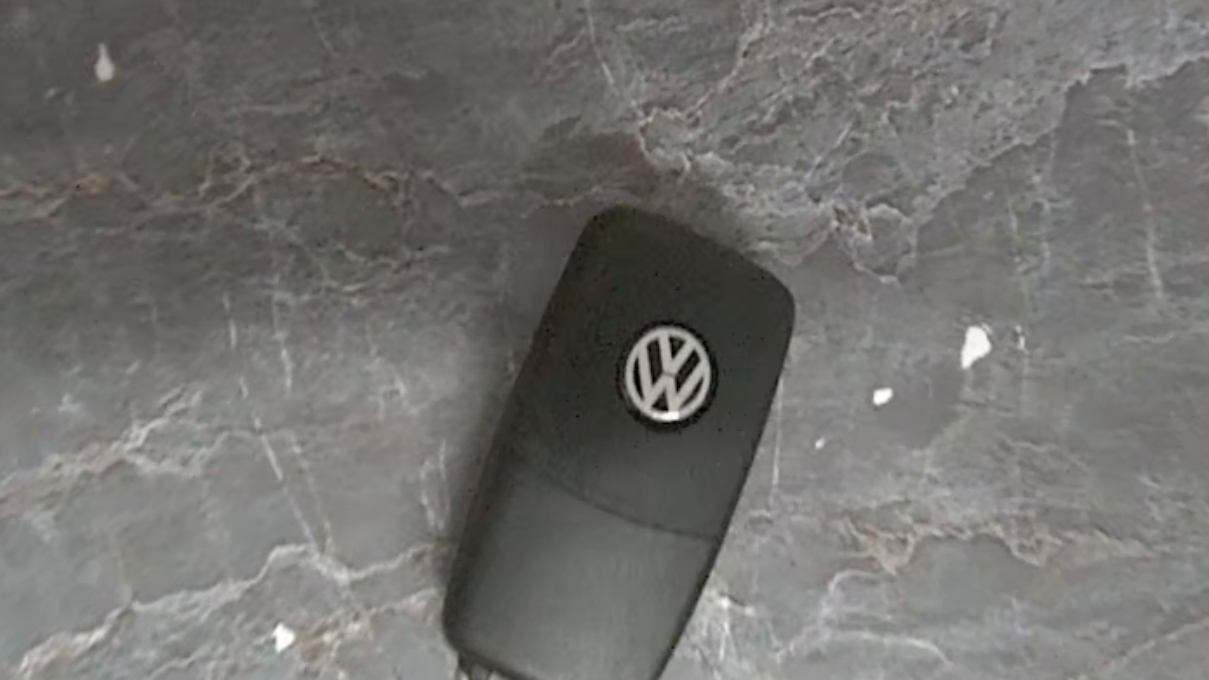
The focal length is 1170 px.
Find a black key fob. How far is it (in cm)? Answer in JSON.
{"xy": [647, 376], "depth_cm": 15.6}
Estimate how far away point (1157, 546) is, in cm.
18.7
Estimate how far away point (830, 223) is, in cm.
17.6
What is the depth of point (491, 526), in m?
0.157
